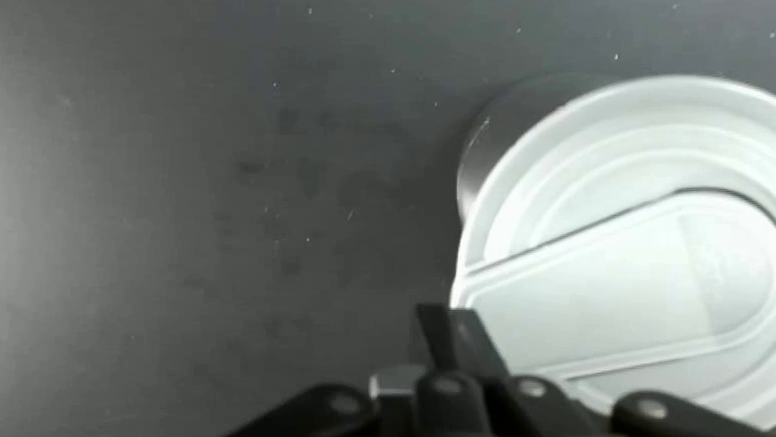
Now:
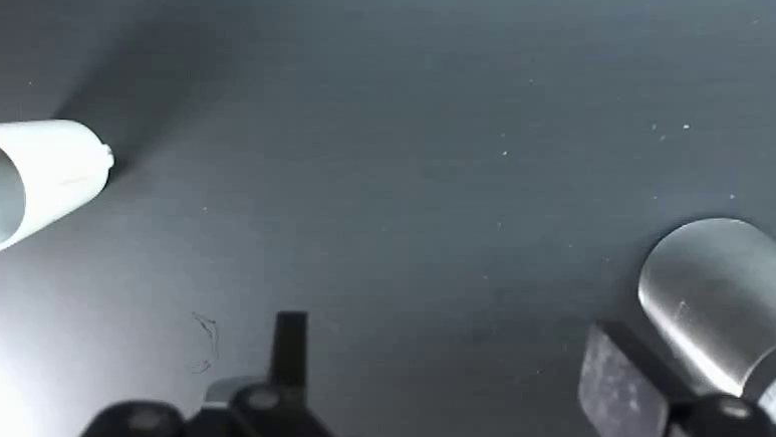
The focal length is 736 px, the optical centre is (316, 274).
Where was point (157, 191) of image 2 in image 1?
out of view
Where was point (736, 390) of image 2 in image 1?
[486, 181]
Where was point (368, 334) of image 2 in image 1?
[107, 125]
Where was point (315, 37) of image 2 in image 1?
out of view
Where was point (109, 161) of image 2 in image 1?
out of view
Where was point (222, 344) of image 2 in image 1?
out of view
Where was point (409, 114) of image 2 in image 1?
out of view
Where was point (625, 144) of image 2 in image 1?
out of view
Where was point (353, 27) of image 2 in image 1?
out of view
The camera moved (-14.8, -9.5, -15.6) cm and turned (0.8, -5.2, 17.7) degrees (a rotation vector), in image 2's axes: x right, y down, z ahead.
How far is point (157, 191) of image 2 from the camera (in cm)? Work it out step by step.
In image 1: out of view, so can't triangulate
Depth ≈ 60.3 cm
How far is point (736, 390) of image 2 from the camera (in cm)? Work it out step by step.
In image 1: (486, 181)
Lens distortion: small
Corrected for the turn = (486, 181) rotated by (-0.8, 5.2, -17.7) degrees = (521, 131)
Disparity in y = 131 − 390 = -259 px
Pixels from centre = 131 − 274 = -143 px
Depth = (focal length × move down − pixels from centre × move ahead) ÷ disparity = (736 × (-9.5) − (-143) × (-15.6)) ÷ (-259) = (-6992 − 2230.8) ÷ (-259) = -9222.8 ÷ (-259) = 35.6 cm
